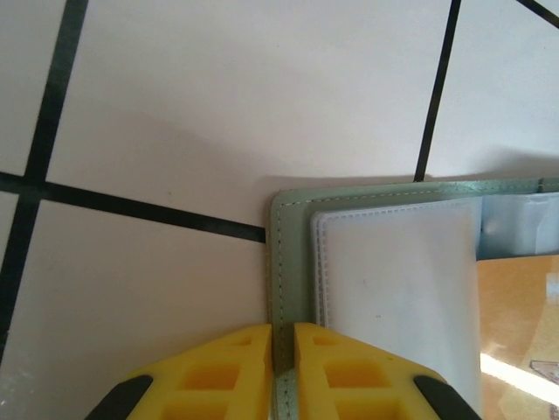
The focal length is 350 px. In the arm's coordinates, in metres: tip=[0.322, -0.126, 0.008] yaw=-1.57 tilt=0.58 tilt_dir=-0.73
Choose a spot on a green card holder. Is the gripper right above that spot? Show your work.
Green card holder: at (293, 263)
Where the gripper would land: (283, 338)
Gap right in the picture ≈ 0.002 m
Gap up in the picture ≈ 0.020 m
Picture right, in the arm's axes = (cos(yaw), sin(yaw)) = (cos(-1.57), sin(-1.57)) = (0.001, -1.000)
Picture up, in the arm's axes = (-sin(yaw), cos(yaw)) = (1.000, 0.001)
Move = gap right × picture right + gap up × picture up = 0.002 × (0.001, -1.000) + 0.020 × (1.000, 0.001) = (0.020, -0.002) m
New position = tip + move = (0.322, -0.126) + (0.020, -0.002) = (0.342, -0.128) m
Length of the move = √(0.020² + (-0.002)²) = 0.02010 m
Lined up (within 0.02 m)? 0.02010 ≥ 0.02, so no
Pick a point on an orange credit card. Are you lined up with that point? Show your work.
Orange credit card: at (517, 310)
Where the gripper would land: (283, 338)
Gap right in the picture ≈ 0.077 m
Gap up in the picture ≈ 0.001 m
Picture right, in the arm's axes = (cos(yaw), sin(yaw)) = (cos(-1.57), sin(-1.57)) = (0.001, -1.000)
Picture up, in the arm's axes = (-sin(yaw), cos(yaw)) = (1.000, 0.001)
Move = gap right × picture right + gap up × picture up = 0.077 × (0.001, -1.000) + 0.001 × (1.000, 0.001) = (0.001, -0.077) m
New position = tip + move = (0.322, -0.126) + (0.001, -0.077) = (0.323, -0.203) m
Length of the move = √(0.001² + (-0.077)²) = 0.077 m
Lined up (within 0.02 m)? 0.077 ≥ 0.02, so no
